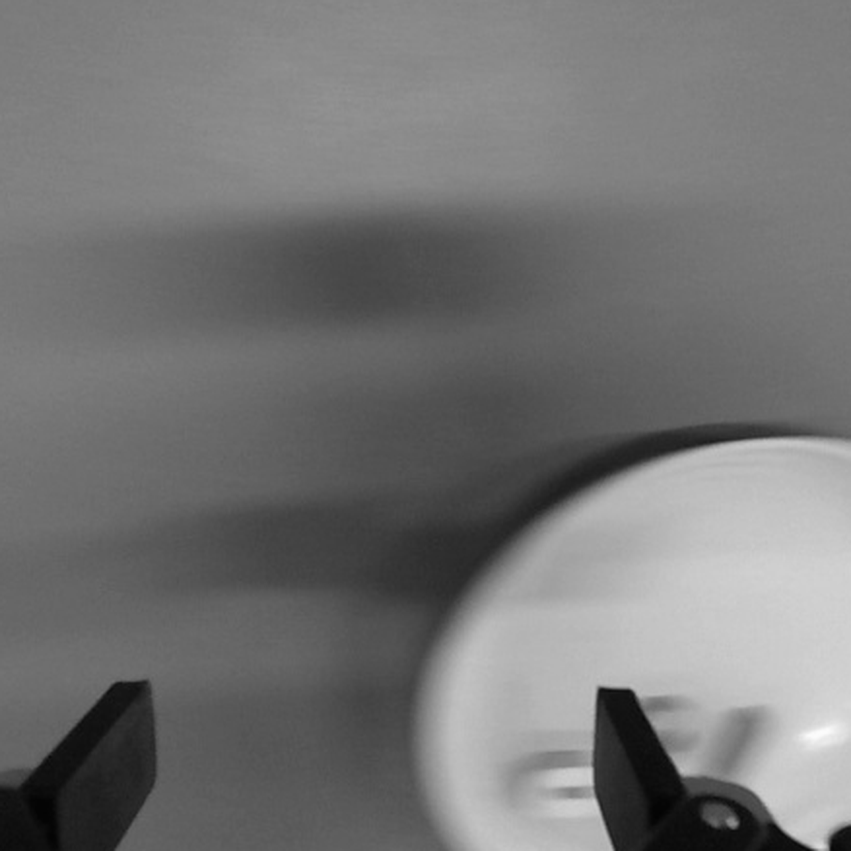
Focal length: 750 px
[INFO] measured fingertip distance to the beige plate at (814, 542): 6.4 inches
